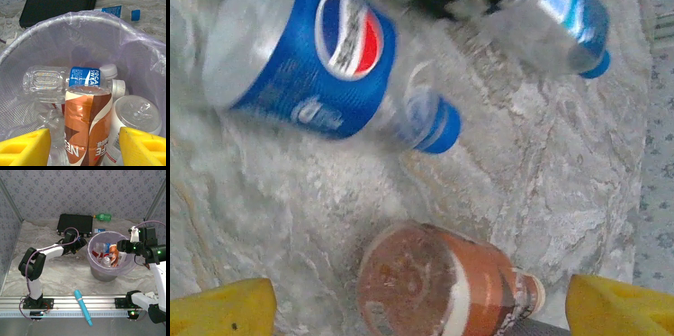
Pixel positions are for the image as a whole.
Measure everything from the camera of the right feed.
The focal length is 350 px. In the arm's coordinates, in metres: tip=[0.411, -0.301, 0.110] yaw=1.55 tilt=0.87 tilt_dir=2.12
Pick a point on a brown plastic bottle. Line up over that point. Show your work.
Brown plastic bottle: pixel (436, 289)
Where the gripper would land: (278, 240)
Gap right in the image ≈ 0.042 m
Gap up in the image ≈ -0.018 m
Image right, in the arm's axes = (cos(yaw), sin(yaw)) = (cos(1.55), sin(1.55)) = (0.021, 1.000)
Image up, in the arm's axes = (-sin(yaw), cos(yaw)) = (-1.000, 0.021)
Move = gap right · image right + gap up · image up = 0.042 · (0.021, 1.000) + (-0.018) · (-1.000, 0.021) = (0.019, 0.042) m
Goal = tip + move = (0.411, -0.301) + (0.019, 0.042) = (0.430, -0.259) m
Length of the move = √(0.019² + 0.042²) = 0.046 m
Already lined up (within 0.02 m)? 0.046 ≥ 0.02, so no
